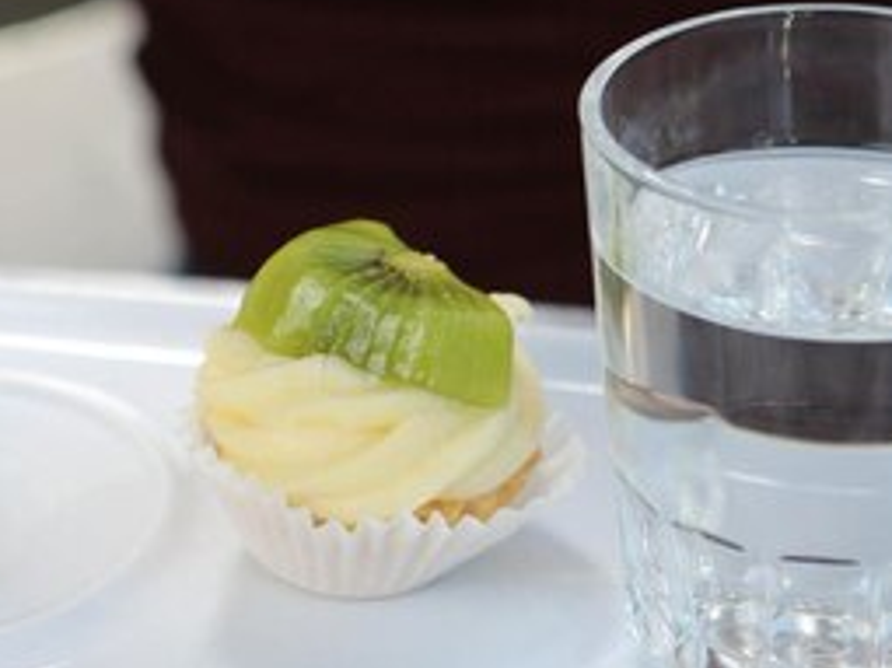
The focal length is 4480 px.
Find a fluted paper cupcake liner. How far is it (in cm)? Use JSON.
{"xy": [379, 540], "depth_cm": 66.1}
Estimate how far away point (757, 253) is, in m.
0.657
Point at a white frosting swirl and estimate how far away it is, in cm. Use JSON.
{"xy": [358, 431], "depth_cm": 67.7}
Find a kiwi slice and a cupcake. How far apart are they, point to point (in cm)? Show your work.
Kiwi slice: pixel (379, 313), depth ≈ 68.0 cm
Cupcake: pixel (372, 414), depth ≈ 67.7 cm
Gap across the image ≈ 1.5 cm
Depth gap = 68.0 − 67.7 = 0.3 cm
Total distance = √(gap across the image² + depth gap²) = √(1.5² + 0.3²) = 1.5 cm
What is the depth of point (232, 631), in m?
0.664
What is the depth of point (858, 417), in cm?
63.0
